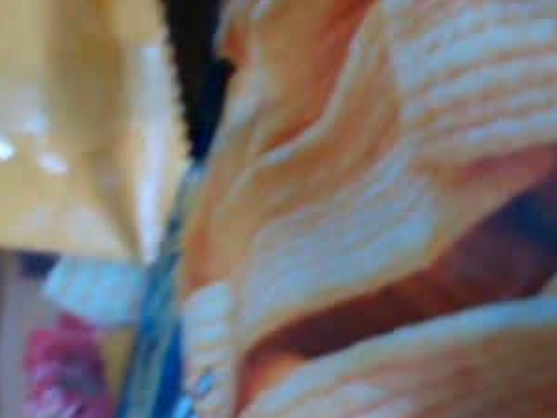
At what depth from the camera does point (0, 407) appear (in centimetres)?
19.3

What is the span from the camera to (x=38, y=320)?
19.4 centimetres

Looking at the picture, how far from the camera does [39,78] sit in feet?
0.589

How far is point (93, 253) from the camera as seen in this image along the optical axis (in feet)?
0.607

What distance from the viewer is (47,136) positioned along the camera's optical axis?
181mm

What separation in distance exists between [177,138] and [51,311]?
1.56 inches

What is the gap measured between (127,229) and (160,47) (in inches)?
1.18

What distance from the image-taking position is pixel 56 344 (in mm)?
193

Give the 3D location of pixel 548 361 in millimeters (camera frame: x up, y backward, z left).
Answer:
(-15, -115, -27)

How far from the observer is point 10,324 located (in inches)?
7.66

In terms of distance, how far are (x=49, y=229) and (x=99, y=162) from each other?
14 millimetres

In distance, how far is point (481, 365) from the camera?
4.56 inches

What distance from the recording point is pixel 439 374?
117 mm

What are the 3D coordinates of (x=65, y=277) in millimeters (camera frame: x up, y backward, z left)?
(-12, -194, 37)

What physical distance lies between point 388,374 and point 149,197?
0.244 ft

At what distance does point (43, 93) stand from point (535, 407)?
9.8 cm

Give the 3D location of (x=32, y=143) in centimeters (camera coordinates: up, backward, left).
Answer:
(1.1, -18.1, 4.0)
